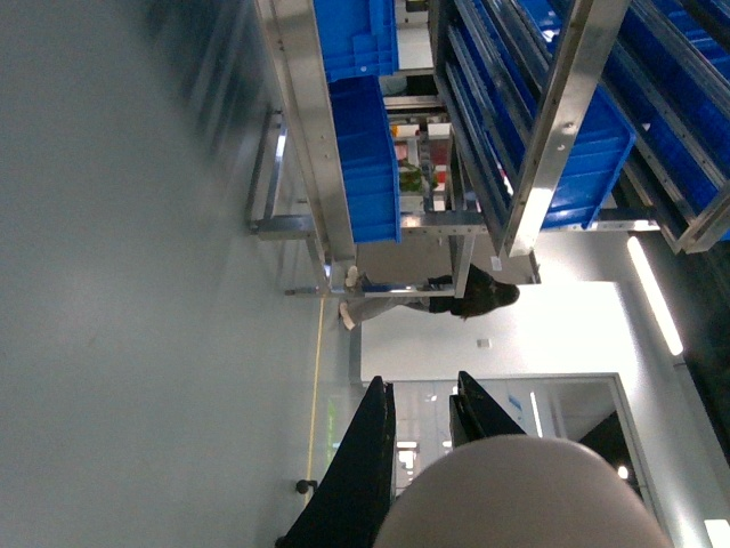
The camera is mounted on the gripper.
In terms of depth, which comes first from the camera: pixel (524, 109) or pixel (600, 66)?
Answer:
pixel (600, 66)
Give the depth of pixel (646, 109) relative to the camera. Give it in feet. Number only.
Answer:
5
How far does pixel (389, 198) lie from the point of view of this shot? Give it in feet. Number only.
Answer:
4
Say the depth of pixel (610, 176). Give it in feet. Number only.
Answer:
4
